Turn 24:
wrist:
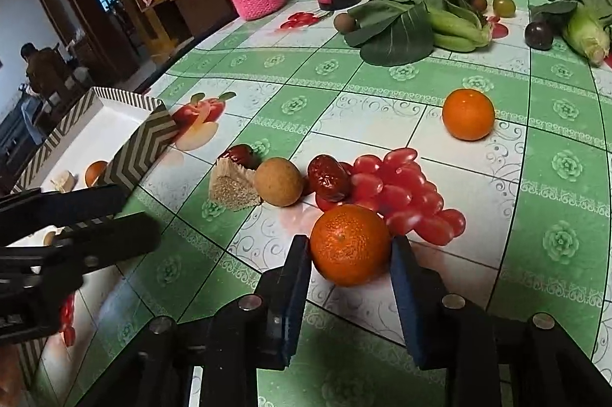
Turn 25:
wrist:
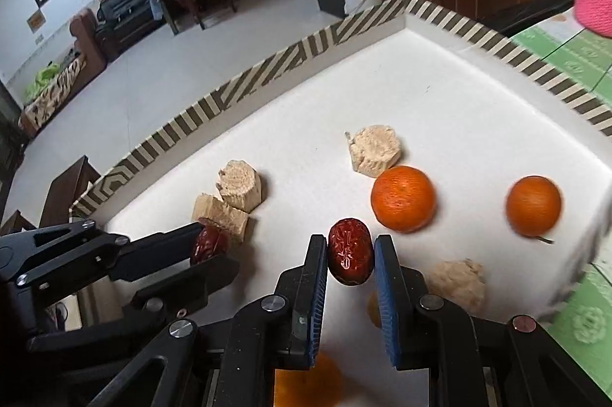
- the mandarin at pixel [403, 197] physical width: 32 mm
